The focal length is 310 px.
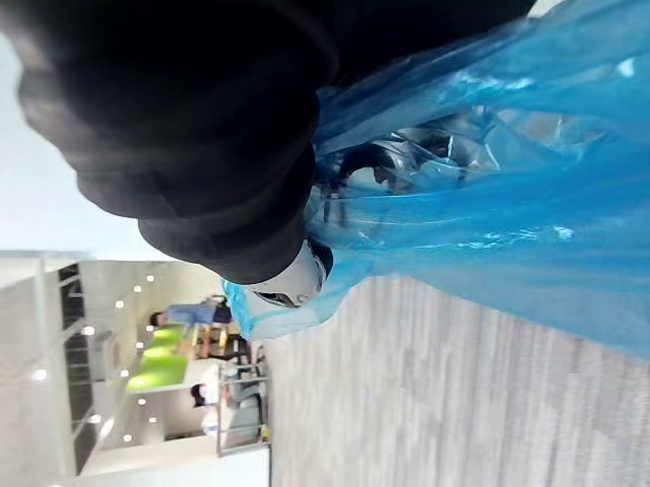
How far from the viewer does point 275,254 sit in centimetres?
18.2

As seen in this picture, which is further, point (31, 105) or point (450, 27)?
point (450, 27)

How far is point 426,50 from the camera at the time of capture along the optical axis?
17.6cm

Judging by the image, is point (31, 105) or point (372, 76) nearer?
point (31, 105)

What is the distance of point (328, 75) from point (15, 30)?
0.346 feet

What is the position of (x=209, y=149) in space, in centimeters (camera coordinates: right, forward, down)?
(-4.5, 12.6, -4.3)

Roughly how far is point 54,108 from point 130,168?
0.100 feet

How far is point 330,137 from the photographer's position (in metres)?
0.189

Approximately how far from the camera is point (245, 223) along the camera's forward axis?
15.9cm

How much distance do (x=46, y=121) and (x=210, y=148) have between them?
0.058 metres

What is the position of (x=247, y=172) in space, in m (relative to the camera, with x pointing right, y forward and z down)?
(-0.031, 0.134, -0.036)

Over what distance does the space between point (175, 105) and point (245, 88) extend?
0.026 metres

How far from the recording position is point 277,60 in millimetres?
117

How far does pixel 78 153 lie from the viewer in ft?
0.395

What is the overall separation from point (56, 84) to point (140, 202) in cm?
5.2

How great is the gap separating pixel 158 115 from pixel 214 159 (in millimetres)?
25

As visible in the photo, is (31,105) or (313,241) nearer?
(31,105)

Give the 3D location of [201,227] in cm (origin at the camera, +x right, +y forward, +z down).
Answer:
(-5.9, 15.5, -1.4)

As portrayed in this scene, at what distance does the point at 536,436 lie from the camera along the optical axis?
2.813ft

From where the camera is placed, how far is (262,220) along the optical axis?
16.2 centimetres

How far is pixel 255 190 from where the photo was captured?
143 millimetres
